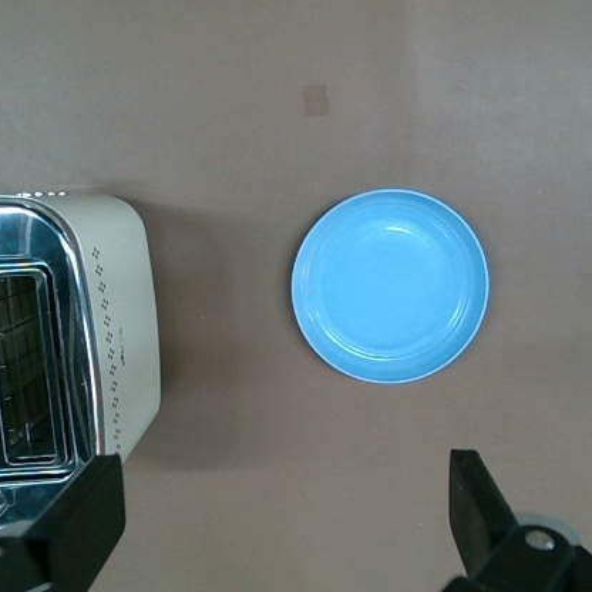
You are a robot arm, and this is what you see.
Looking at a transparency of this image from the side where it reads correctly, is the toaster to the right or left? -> left
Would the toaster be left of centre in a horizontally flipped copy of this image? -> no
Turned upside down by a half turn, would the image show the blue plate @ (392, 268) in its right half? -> no
